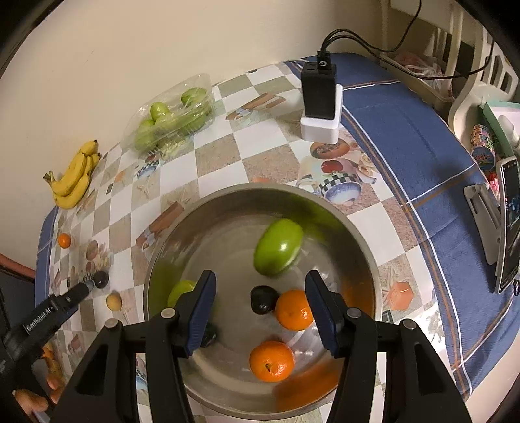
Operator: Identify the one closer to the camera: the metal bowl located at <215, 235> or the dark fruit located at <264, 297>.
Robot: The dark fruit
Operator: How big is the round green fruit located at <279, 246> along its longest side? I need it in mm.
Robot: ~56 millimeters
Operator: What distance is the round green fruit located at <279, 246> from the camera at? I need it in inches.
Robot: ~6.7 inches
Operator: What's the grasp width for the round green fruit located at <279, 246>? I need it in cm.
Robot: ~3.6 centimeters
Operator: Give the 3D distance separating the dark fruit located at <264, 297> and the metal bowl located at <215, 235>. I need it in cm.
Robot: ~9.2 centimeters
